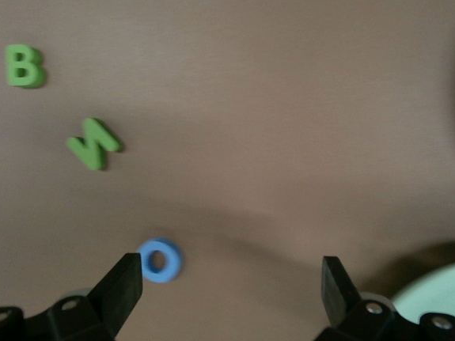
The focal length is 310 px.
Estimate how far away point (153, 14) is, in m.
0.22
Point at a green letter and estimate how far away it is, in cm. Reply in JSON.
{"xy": [24, 72], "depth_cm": 23.7}
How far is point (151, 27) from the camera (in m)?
0.23
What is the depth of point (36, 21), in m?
0.23
